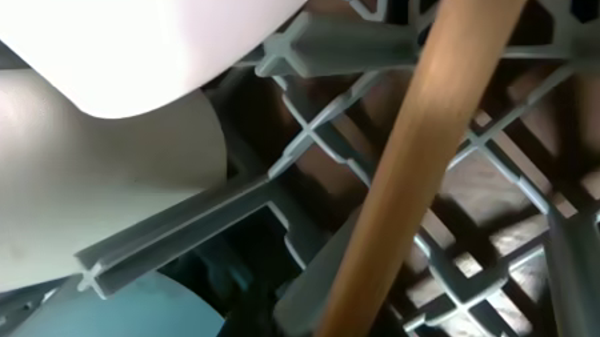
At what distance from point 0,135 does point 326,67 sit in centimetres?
7.9

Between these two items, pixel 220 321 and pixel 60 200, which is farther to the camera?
pixel 220 321

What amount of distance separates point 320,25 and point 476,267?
114 millimetres

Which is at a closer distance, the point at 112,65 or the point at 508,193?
the point at 112,65

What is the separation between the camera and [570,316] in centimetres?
8.3

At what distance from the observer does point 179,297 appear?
0.145m

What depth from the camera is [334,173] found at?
6.49 inches

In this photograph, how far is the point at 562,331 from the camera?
8.4 centimetres

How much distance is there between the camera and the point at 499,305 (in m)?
0.149

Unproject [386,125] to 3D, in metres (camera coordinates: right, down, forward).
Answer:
(0.031, -0.015, 0.155)

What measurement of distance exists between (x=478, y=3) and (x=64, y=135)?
10.2cm

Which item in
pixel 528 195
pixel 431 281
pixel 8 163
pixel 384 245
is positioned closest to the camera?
pixel 384 245

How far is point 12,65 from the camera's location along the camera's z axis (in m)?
0.115

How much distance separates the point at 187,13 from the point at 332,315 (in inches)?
2.06

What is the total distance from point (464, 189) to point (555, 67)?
48 mm

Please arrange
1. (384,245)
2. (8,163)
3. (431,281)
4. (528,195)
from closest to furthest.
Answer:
(384,245), (8,163), (528,195), (431,281)

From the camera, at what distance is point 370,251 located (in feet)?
0.206

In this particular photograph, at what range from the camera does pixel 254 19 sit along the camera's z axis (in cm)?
6.8

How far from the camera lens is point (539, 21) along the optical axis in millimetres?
121

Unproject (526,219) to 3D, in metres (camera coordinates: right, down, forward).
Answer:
(0.075, 0.017, 0.143)

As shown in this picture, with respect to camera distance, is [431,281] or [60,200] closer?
[60,200]

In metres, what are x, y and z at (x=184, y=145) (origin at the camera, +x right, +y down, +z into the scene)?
(-0.038, -0.008, 0.142)

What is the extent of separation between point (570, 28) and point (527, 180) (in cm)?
4.7
